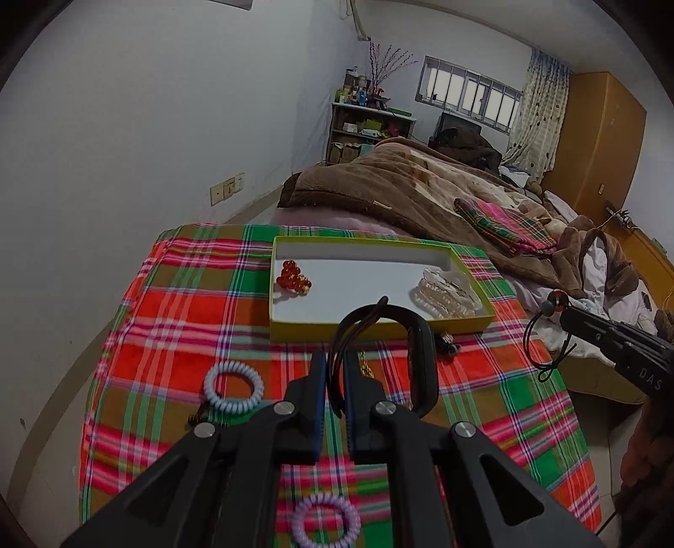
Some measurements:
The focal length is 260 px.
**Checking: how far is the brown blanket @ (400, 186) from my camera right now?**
0.643 metres

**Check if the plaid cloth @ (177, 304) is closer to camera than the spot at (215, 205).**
yes

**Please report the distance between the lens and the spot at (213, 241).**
0.357 metres

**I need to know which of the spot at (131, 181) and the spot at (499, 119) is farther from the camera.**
the spot at (499, 119)

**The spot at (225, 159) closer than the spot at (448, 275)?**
no

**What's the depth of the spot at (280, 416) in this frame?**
0.071 metres

